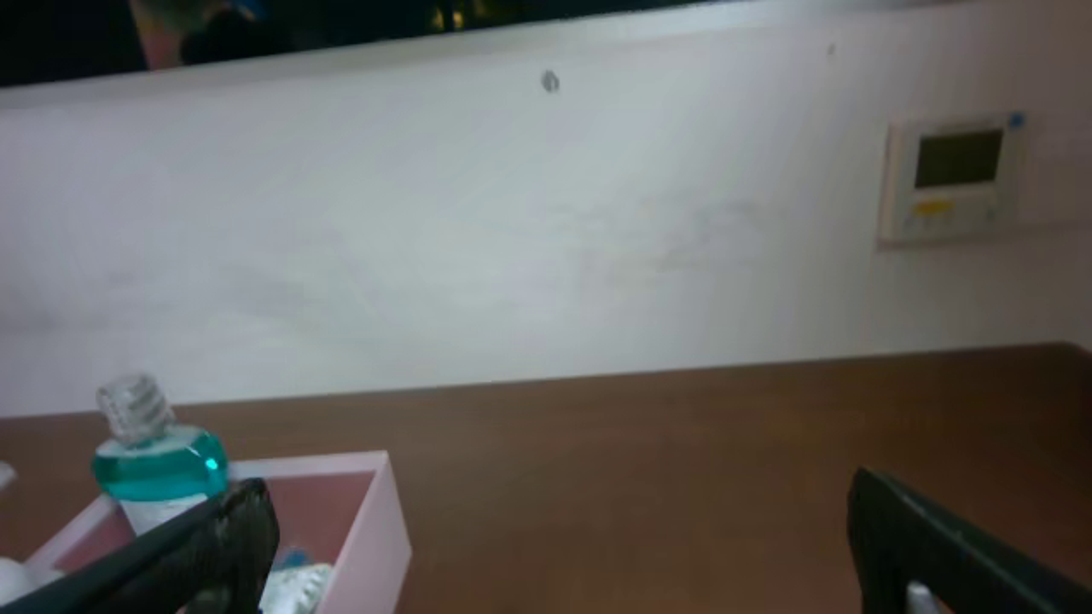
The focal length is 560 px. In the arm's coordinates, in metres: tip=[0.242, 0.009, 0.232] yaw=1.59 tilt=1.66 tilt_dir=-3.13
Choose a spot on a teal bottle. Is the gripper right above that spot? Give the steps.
Teal bottle: pixel (161, 463)
Going straight down, the gripper lands: below the image
Error right in the image ≈ -0.252 m
Error up in the image ≈ 0.212 m
Image right, in the arm's axes = (cos(yaw), sin(yaw)) = (cos(1.59), sin(1.59)) = (-0.019, 1.000)
Image up, in the arm's axes = (-sin(yaw), cos(yaw)) = (-1.000, -0.019)
Move = error right × image right + error up × image up = -0.252 × (-0.019, 1.000) + 0.212 × (-1.000, -0.019) = (-0.207, -0.256) m
Goal = tip + move = (0.242, 0.009) + (-0.207, -0.256) = (0.035, -0.247) m
Length of the move = √((-0.207)² + (-0.256)²) = 0.329 m
Lined up (within 0.02 m)? 0.329 ≥ 0.02, so no
